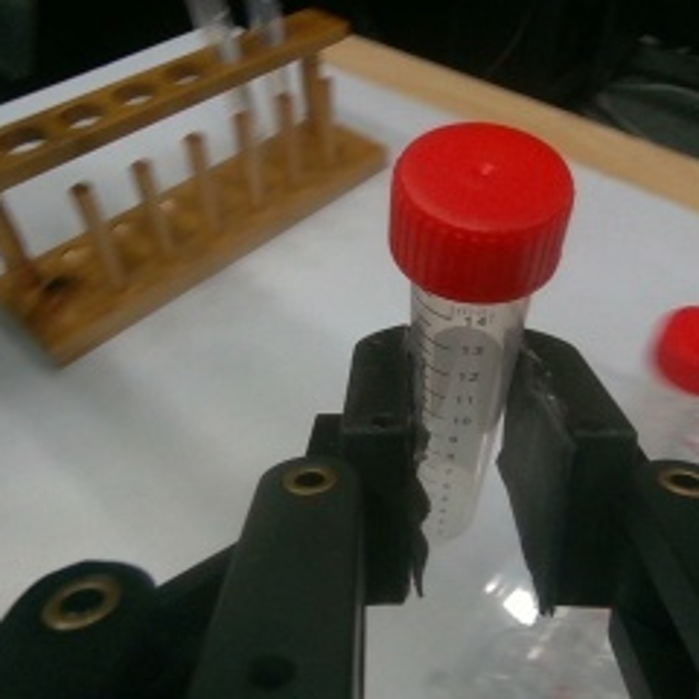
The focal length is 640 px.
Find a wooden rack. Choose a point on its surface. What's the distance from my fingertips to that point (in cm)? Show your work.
Where the fingertips would meet: at (448, 386), depth ≈ 11.2 cm
Wooden rack: at (83, 289), depth ≈ 31.8 cm
Ahead = object depth − fingertip depth = 31.8 − 11.2 = 20.6 cm
Right of the fingertips ≈ -16.8 cm
Down from the fingertips ≈ -3.6 cm
Distance = √(ahead² + right² + down²) = √(20.6² + (-16.8)² + (-3.6)²) = 26.8 cm
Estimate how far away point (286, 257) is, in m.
0.361
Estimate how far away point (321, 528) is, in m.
0.062
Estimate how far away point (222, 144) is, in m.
0.445
